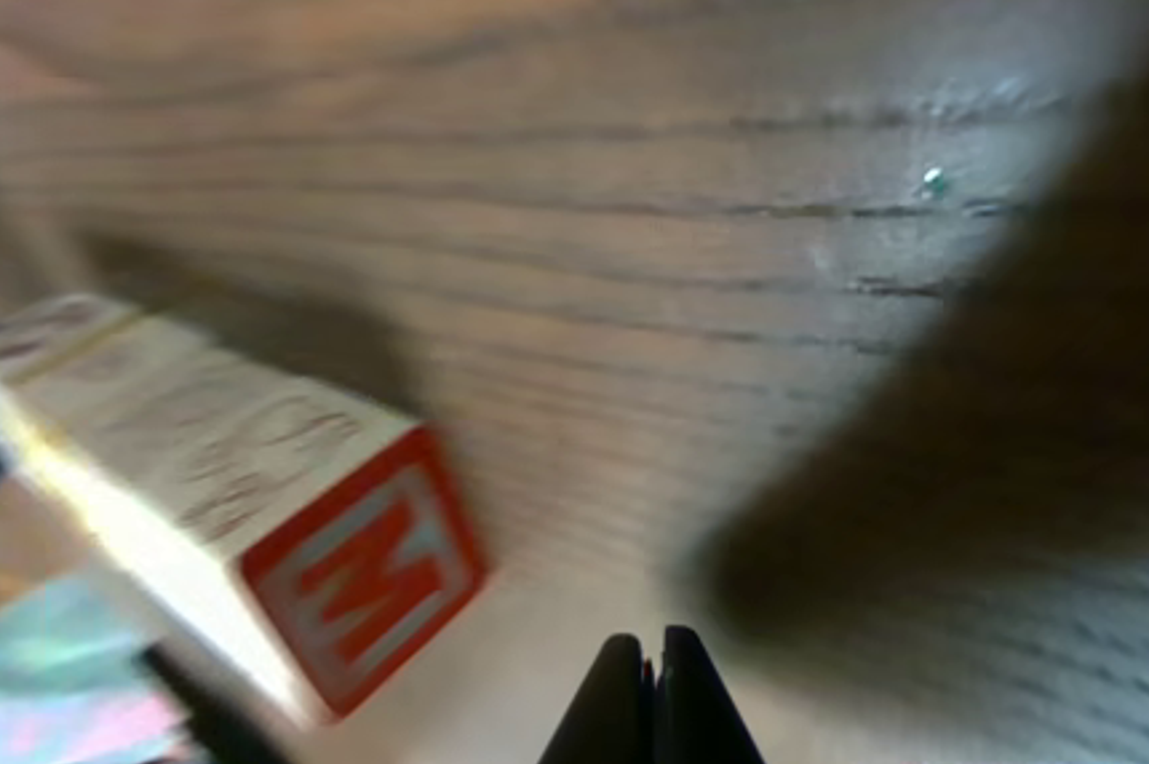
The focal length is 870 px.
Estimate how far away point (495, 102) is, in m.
0.069
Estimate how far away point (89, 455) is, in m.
0.119
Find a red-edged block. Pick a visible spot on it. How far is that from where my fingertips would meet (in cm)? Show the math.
Where the fingertips would meet: pixel (634, 702), depth ~ 9.5 cm
Red-edged block: pixel (362, 575), depth ~ 10.8 cm
Ahead = object depth - fingertip depth = 10.8 - 9.5 = 1.3 cm
Right of the fingertips ~ -3.4 cm
Down from the fingertips ~ -1.1 cm
Total distance = sqrt(ahead**2 + right**2 + down**2) = sqrt(1.3**2 + (-3.4)**2 + (-1.1)**2) = 3.8 cm
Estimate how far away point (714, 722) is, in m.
0.073
